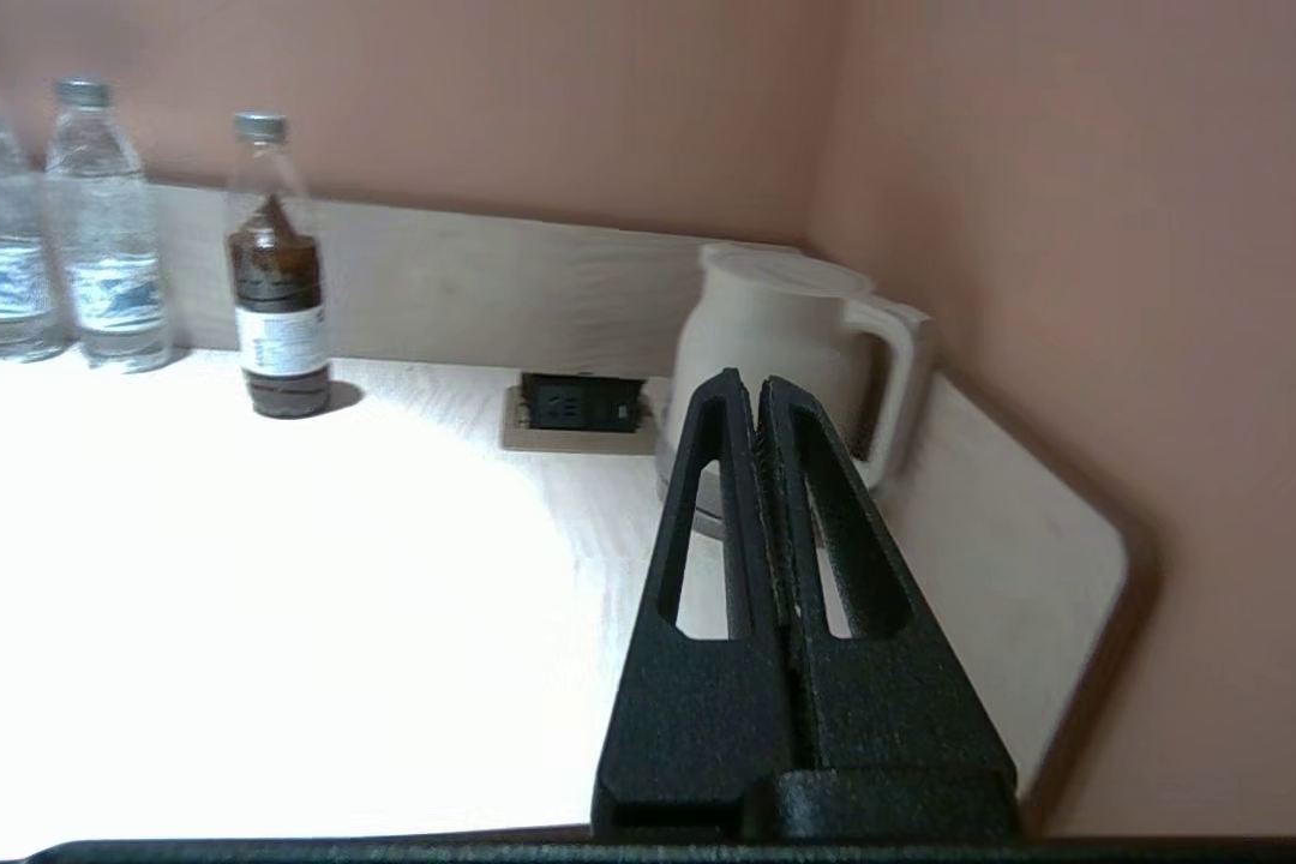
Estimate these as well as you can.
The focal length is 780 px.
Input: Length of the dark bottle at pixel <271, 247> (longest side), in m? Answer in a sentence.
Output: The span of the dark bottle at pixel <271, 247> along its longest direction is 0.228 meters.
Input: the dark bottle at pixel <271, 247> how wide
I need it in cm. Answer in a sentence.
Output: To fit around the dark bottle at pixel <271, 247>, the fingers should spread 6.3 centimeters.
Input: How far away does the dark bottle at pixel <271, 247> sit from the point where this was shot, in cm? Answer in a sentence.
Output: Along the camera's viewing axis, the dark bottle at pixel <271, 247> is 58.1 centimeters out.
